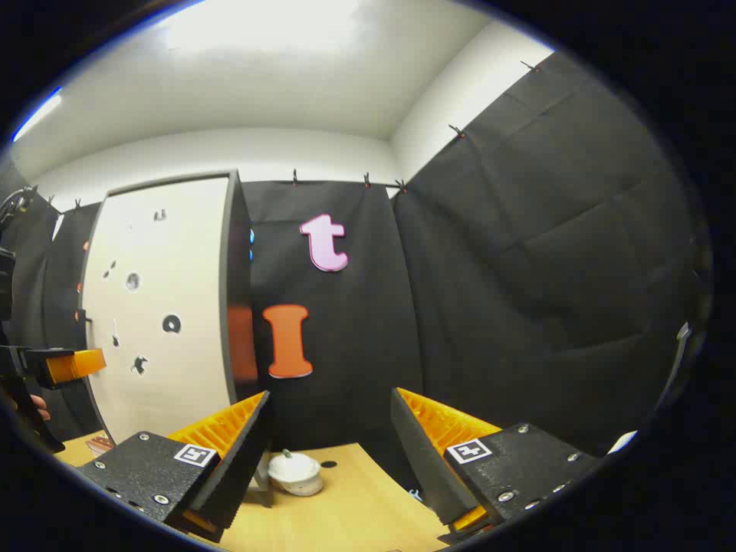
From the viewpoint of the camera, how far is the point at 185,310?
37.0 cm

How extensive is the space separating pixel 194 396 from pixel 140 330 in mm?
187

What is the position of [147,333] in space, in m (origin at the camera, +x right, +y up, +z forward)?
(-0.422, -0.128, 0.322)

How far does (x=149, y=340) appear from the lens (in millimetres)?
320

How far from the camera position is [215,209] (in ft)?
1.514

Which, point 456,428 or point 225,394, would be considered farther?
point 225,394

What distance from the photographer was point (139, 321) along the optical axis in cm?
32.2

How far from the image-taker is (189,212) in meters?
0.436

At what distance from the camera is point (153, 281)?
1.183 ft

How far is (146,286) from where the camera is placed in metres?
0.351

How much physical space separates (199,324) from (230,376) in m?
0.125

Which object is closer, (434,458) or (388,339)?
(434,458)

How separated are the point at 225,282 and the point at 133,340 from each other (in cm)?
25.4

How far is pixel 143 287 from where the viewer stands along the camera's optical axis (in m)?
0.348

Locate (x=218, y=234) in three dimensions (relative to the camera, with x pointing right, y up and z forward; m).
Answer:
(-0.311, 0.102, 0.444)

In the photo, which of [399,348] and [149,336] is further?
[399,348]

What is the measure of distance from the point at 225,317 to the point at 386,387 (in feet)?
2.592
